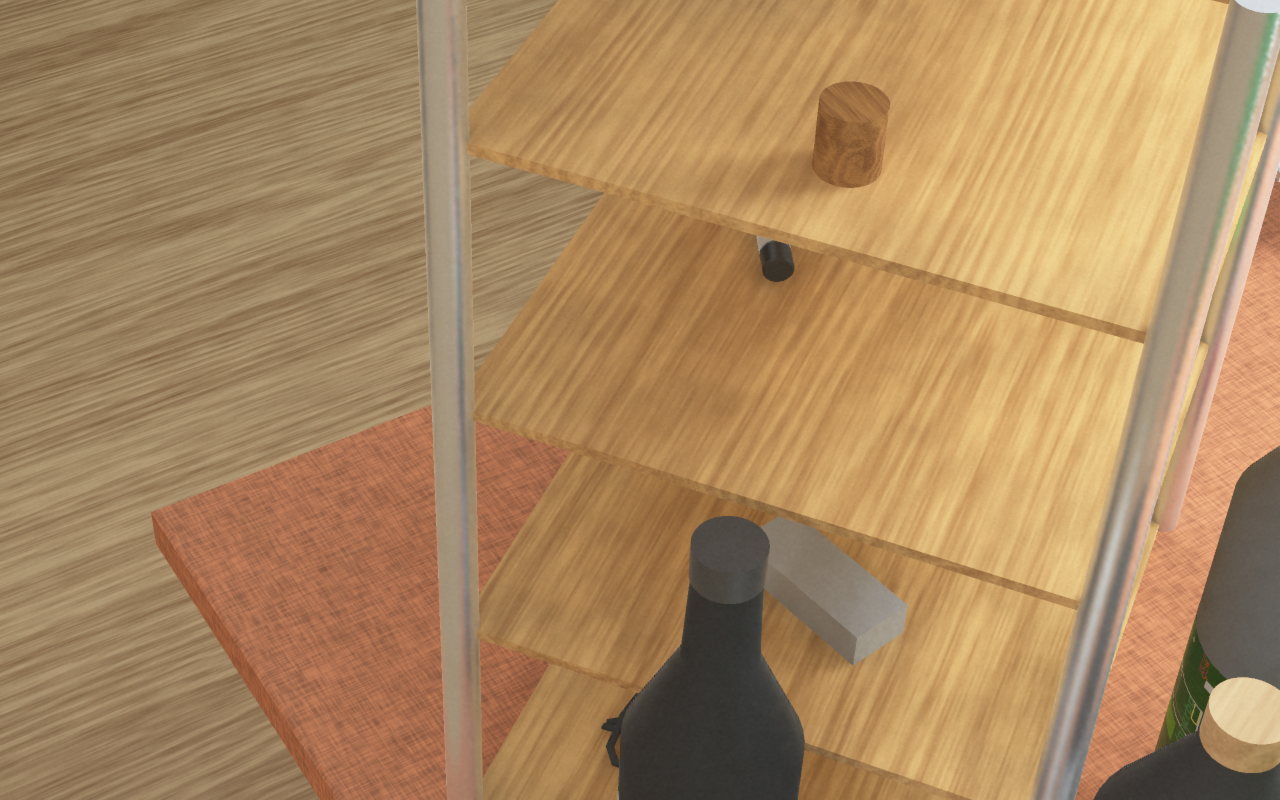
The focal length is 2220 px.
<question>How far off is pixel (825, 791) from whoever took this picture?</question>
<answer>112 cm</answer>
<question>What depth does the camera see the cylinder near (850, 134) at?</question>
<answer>80 cm</answer>
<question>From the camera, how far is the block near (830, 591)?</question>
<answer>101 cm</answer>
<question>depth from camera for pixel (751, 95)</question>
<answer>86 cm</answer>
